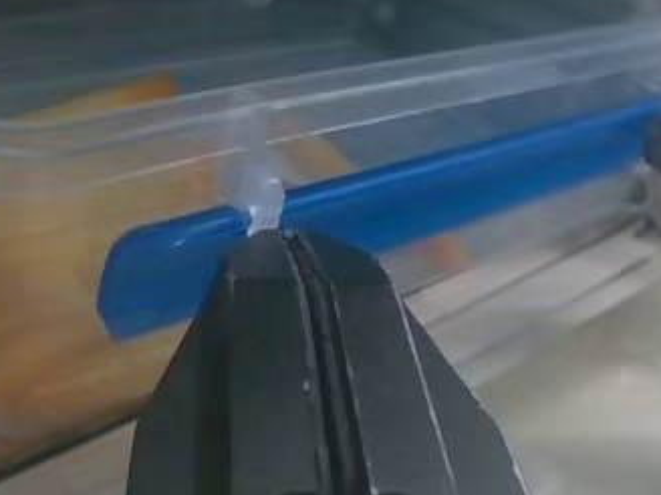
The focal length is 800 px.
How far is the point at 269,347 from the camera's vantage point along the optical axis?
6.9 centimetres

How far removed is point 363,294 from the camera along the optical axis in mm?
78

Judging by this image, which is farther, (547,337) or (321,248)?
(547,337)

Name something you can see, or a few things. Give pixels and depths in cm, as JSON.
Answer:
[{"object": "food container", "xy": [192, 127], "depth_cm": 10.9}]

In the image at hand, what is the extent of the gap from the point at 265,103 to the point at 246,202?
0.048ft

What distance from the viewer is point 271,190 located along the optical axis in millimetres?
117

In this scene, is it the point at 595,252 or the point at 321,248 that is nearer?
the point at 321,248

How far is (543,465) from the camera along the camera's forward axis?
227mm

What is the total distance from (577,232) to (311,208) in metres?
0.186

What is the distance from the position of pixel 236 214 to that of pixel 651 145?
0.506 ft

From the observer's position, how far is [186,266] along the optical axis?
0.370 feet

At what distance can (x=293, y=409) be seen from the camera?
65 millimetres

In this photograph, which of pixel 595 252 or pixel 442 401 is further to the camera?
pixel 595 252

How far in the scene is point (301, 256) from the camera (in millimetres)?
84

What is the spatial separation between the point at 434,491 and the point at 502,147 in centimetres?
10.7

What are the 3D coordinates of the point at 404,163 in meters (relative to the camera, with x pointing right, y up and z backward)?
(0.013, 0.015, -0.143)

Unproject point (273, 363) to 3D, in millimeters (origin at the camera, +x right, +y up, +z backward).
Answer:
(-5, -10, -68)

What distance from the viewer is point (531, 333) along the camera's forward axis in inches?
10.00
